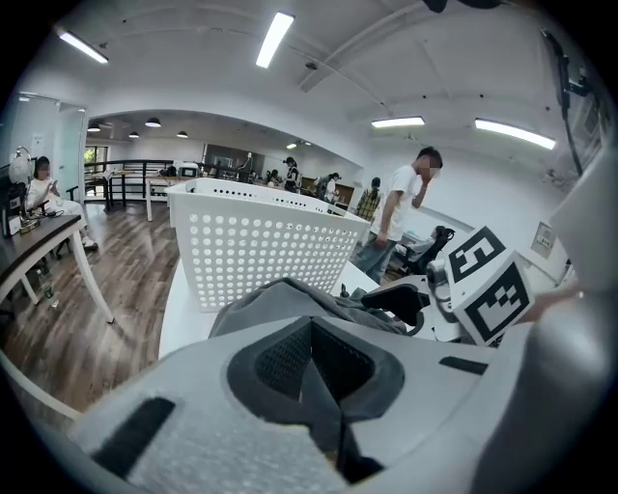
Input: camera to pixel (403, 264) distance pls
A rough figure will do.
Output: 2.2 meters
Input: camera to pixel (387, 167) distance pls
A rough figure will do.
Output: 3.7 meters
Input: camera to pixel (174, 263) distance pls
A rough figure will do.
Output: 1.2 meters
Input: camera to pixel (434, 208) distance pls
A rough figure will do.
Output: 2.8 meters
Input: camera to pixel (358, 140) distance pls
A rough figure will do.
Output: 3.8 meters
